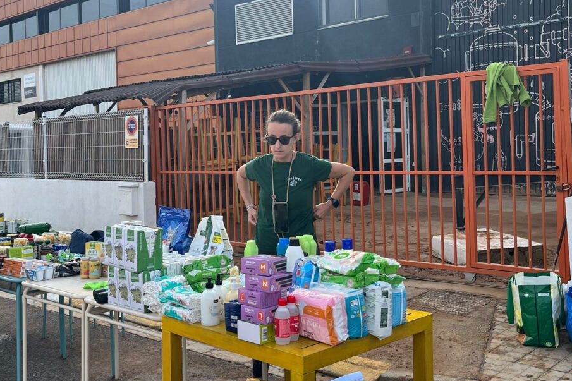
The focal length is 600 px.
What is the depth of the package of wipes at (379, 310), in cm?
280.5
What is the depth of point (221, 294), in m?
3.086
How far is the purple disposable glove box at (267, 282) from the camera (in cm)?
274.6
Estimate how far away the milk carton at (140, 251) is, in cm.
362.1
